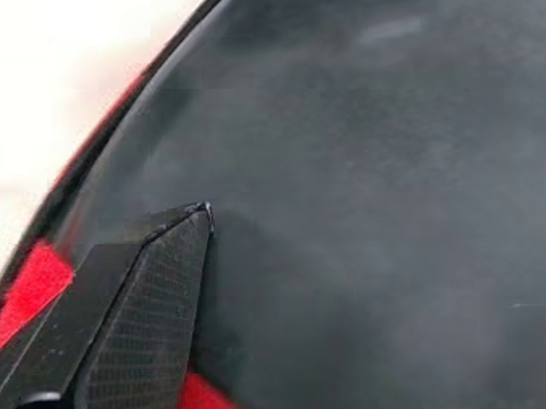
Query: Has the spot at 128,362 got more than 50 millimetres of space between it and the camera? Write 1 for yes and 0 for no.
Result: 1
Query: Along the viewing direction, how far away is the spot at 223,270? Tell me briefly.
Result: 105 millimetres from the camera.
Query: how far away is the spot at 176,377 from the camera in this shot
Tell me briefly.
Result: Estimated at 86 millimetres.
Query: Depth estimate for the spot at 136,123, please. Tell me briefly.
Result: 117 millimetres or so.
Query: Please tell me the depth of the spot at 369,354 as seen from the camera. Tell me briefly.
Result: 96 millimetres.
